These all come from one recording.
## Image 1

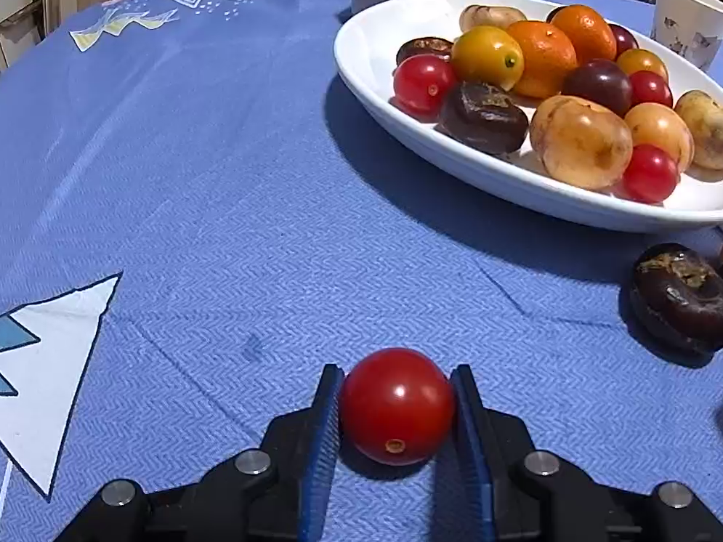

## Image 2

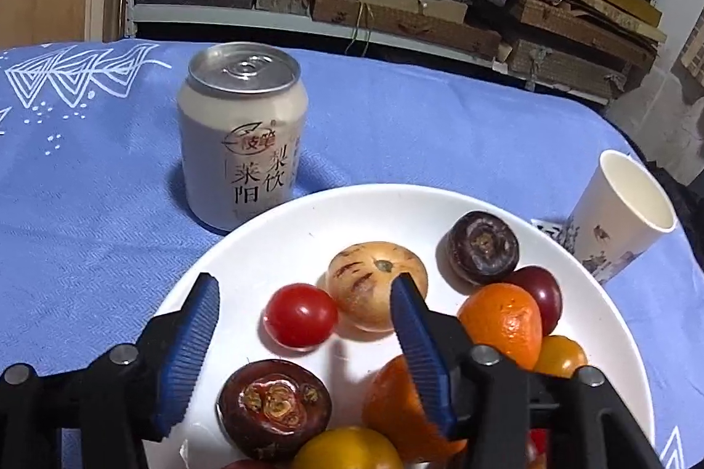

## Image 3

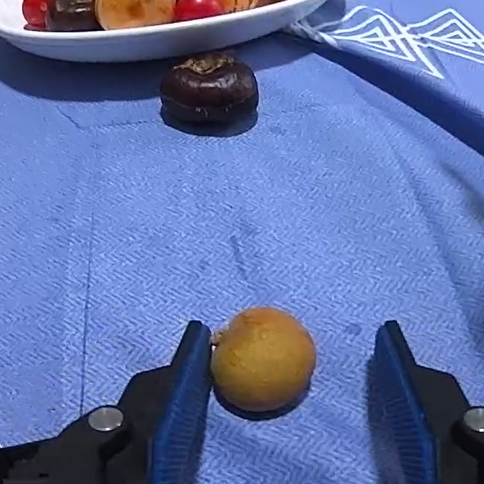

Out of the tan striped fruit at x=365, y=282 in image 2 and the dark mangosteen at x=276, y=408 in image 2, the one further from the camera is the tan striped fruit.
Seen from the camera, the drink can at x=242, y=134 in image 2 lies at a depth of 16.2 cm.
